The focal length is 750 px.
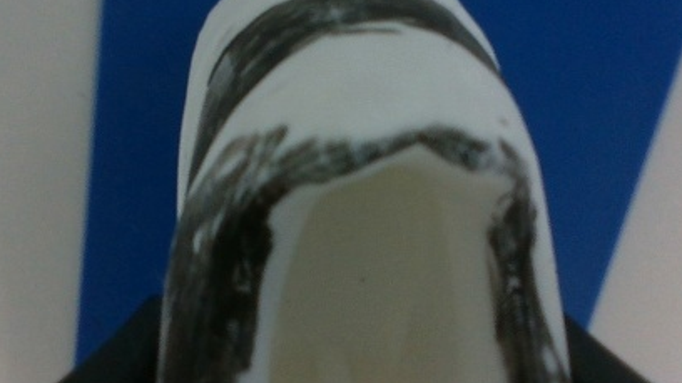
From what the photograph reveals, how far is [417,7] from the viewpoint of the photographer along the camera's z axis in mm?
121

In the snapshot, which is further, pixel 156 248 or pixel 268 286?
pixel 156 248

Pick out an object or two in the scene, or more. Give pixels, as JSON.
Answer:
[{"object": "flat deep blue rectangular mat", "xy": [605, 107]}]

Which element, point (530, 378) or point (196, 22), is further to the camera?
point (196, 22)

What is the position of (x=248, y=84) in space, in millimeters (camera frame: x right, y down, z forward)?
(-11, -12, 86)

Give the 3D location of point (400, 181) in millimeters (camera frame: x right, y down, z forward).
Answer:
(6, -1, 77)

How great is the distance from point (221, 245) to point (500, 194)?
64 millimetres

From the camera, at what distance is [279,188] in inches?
2.89

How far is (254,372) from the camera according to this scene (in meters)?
0.080

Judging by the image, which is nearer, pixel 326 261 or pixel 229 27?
pixel 326 261

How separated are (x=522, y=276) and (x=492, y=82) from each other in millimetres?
32

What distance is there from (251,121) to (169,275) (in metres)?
0.019

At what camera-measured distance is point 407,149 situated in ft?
0.239

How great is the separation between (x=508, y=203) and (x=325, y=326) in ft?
0.166

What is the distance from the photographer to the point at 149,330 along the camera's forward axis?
103mm

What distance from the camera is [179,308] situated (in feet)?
0.260

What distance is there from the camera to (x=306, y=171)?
0.073 m

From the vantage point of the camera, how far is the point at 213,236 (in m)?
0.075
